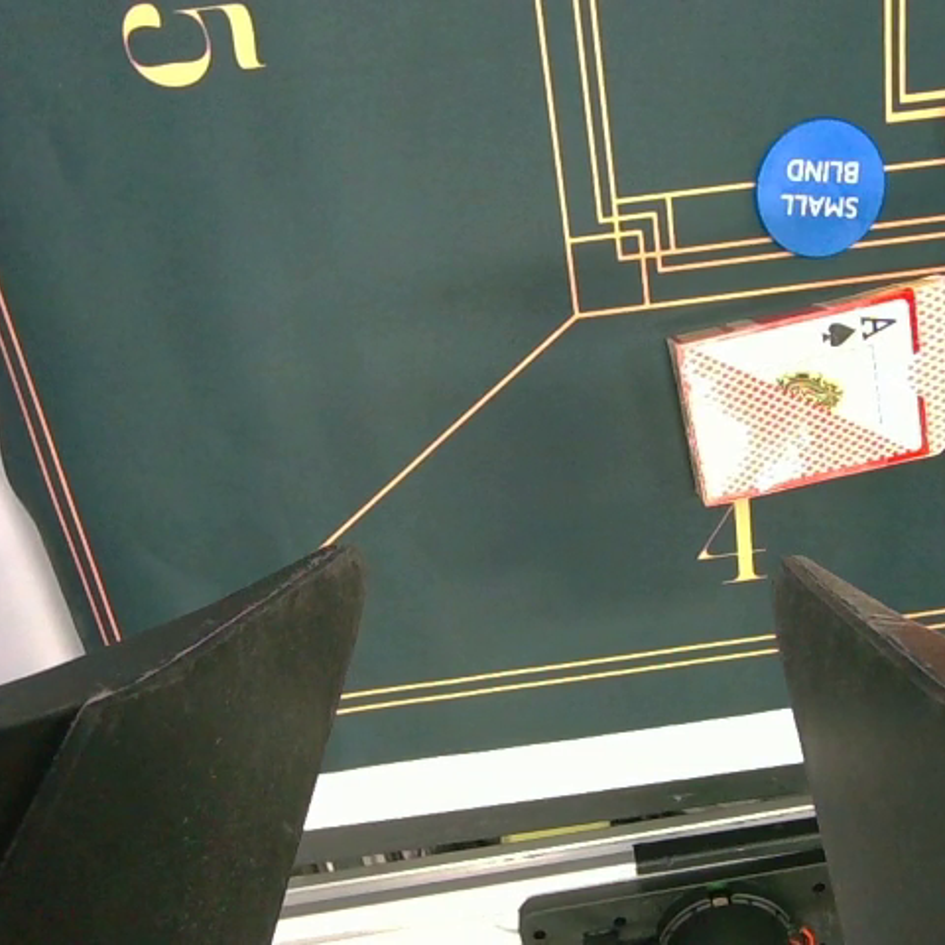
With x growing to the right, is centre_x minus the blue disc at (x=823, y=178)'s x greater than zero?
No.

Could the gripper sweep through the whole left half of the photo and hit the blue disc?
No.

